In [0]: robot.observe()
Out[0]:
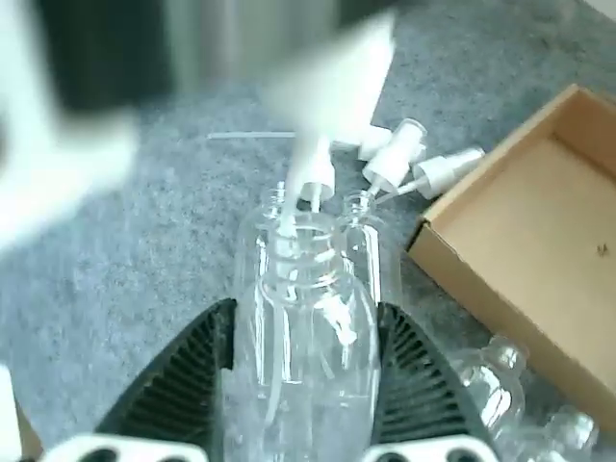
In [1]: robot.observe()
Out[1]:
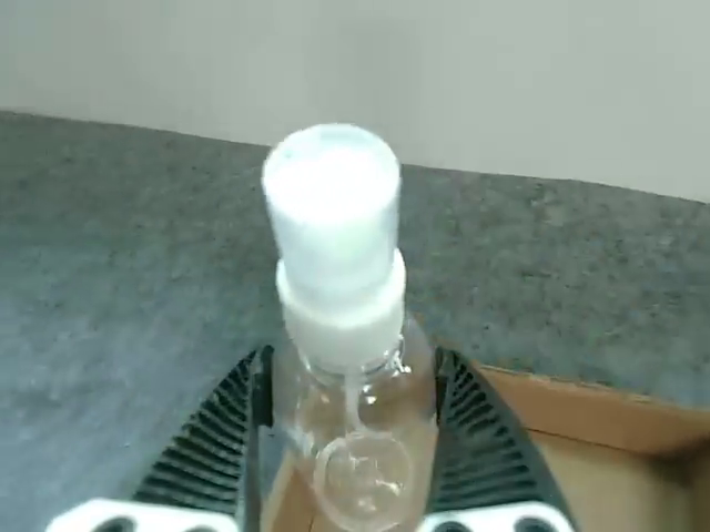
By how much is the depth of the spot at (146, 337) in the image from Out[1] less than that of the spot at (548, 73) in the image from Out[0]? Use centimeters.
6.4 cm

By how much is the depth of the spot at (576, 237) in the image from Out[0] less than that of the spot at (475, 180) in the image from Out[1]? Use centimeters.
4.1 cm

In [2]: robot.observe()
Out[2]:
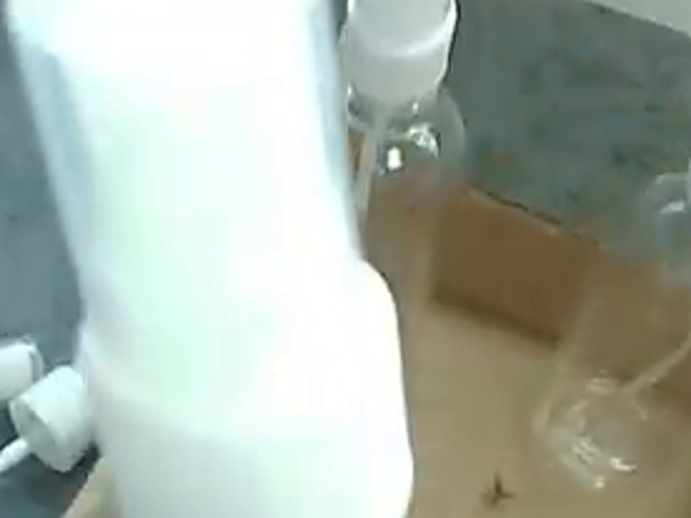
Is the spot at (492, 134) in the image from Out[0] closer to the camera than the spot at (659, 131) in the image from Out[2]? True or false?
True

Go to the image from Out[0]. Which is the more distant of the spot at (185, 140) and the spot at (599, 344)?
The spot at (185, 140)

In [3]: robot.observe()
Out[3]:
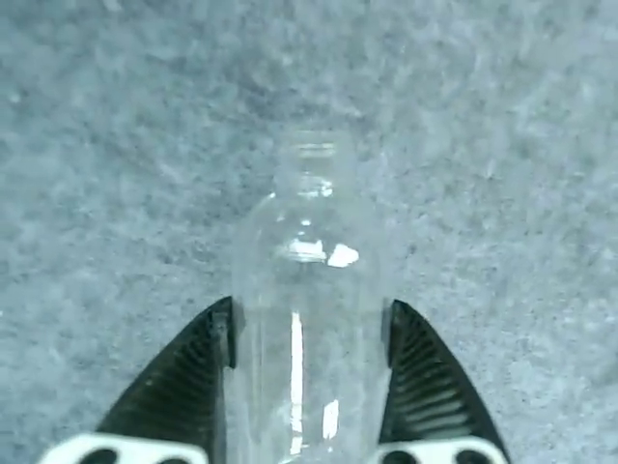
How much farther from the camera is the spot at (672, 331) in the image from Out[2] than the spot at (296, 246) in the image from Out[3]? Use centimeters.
12.6 cm

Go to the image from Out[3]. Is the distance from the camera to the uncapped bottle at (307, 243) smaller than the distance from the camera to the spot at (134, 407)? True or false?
False

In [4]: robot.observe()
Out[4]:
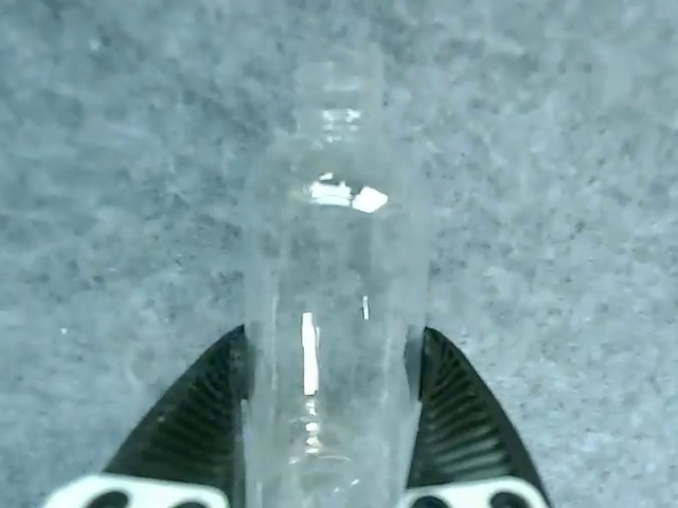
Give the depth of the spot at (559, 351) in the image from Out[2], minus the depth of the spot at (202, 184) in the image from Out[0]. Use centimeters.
4.6 cm

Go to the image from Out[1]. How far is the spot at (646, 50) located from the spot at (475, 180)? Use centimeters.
11.1 cm

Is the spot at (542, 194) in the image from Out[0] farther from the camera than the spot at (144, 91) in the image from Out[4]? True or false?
True

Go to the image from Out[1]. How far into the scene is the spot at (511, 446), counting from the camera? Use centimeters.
9.1 cm

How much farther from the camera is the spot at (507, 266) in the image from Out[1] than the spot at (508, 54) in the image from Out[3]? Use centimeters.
14.1 cm

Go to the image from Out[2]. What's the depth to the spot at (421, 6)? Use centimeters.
21.5 cm

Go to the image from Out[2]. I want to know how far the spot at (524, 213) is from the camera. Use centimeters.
31.2 cm

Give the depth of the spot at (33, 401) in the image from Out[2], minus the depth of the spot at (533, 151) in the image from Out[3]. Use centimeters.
14.4 cm

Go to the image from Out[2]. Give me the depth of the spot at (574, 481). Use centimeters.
30.5 cm

